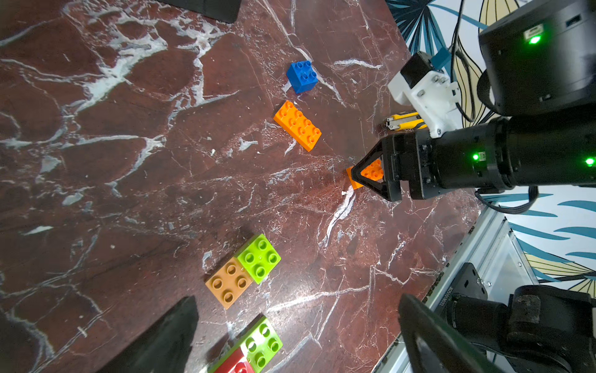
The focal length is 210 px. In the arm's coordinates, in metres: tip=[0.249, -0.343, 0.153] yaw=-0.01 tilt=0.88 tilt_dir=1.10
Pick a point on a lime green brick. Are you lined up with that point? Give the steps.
Lime green brick: pixel (257, 255)
Where the gripper would land if it went straight down: (234, 276)
Gap right in the image ≈ 0.015 m
Gap up in the image ≈ 0.019 m
Image right, in the arm's axes = (cos(yaw), sin(yaw)) = (cos(-0.01), sin(-0.01)) = (1.000, -0.010)
Image up, in the arm's axes = (-sin(yaw), cos(yaw)) = (0.010, 1.000)
Move = gap right · image right + gap up · image up = 0.015 · (1.000, -0.010) + 0.019 · (0.010, 1.000) = (0.015, 0.019) m
Goal = tip + move = (0.249, -0.343) + (0.015, 0.019) = (0.264, -0.324) m
Distance to move = √(0.015² + 0.019²) = 0.024 m
Lined up (within 0.02 m)? 0.024 ≥ 0.02, so no
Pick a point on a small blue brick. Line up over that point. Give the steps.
Small blue brick: pixel (303, 78)
Where the gripper would land if it went straight down: (234, 276)
Gap right in the image ≈ 0.068 m
Gap up in the image ≈ 0.234 m
Image right, in the arm's axes = (cos(yaw), sin(yaw)) = (cos(-0.01), sin(-0.01)) = (1.000, -0.010)
Image up, in the arm's axes = (-sin(yaw), cos(yaw)) = (0.010, 1.000)
Move = gap right · image right + gap up · image up = 0.068 · (1.000, -0.010) + 0.234 · (0.010, 1.000) = (0.070, 0.233) m
Goal = tip + move = (0.249, -0.343) + (0.070, 0.233) = (0.319, -0.110) m
Distance to move = √(0.070² + 0.233²) = 0.243 m
Lined up before moving (within 0.02 m)? 0.243 ≥ 0.02, so no
